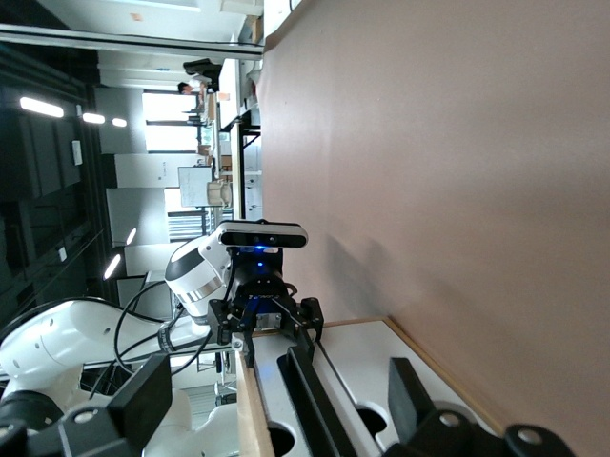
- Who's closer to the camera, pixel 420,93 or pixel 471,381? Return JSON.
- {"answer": "pixel 471,381"}
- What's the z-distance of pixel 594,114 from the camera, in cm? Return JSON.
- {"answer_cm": 22.7}
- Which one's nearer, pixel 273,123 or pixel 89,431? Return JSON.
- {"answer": "pixel 89,431"}
